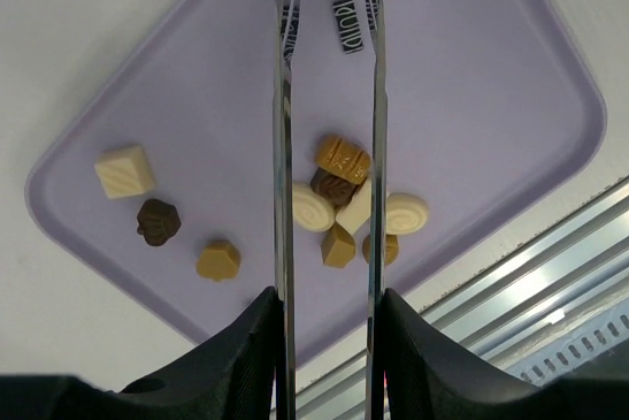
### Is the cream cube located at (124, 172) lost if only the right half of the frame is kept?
Yes

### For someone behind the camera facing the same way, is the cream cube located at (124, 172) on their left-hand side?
Yes

